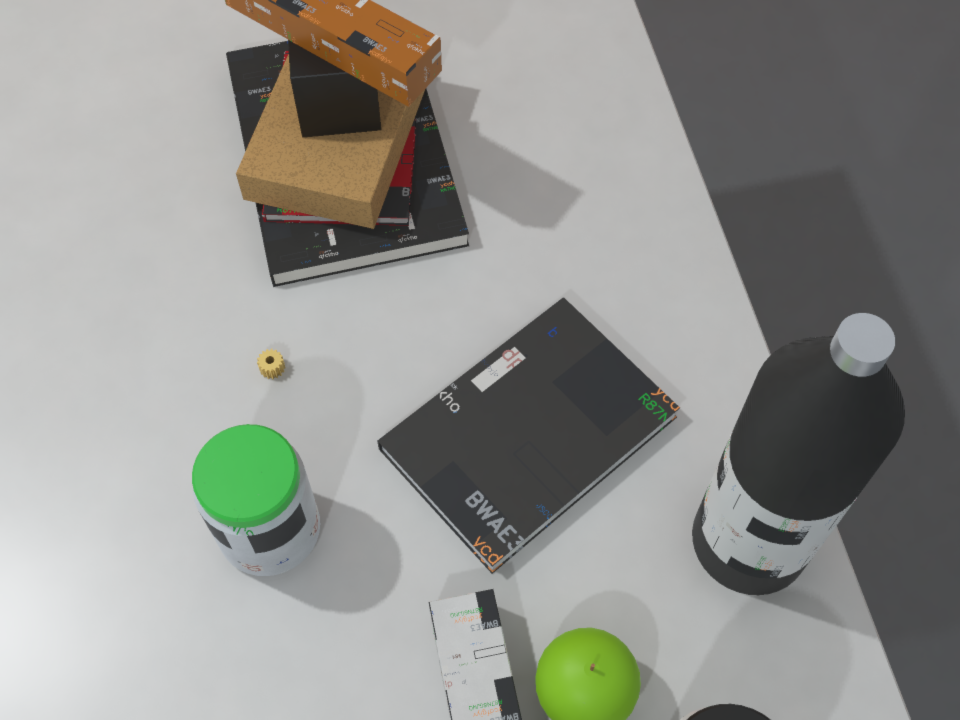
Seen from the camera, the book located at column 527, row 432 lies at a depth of 940 mm.
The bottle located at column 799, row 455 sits 693 mm from the camera.
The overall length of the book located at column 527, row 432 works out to 198 mm.
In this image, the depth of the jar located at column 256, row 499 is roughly 812 mm.
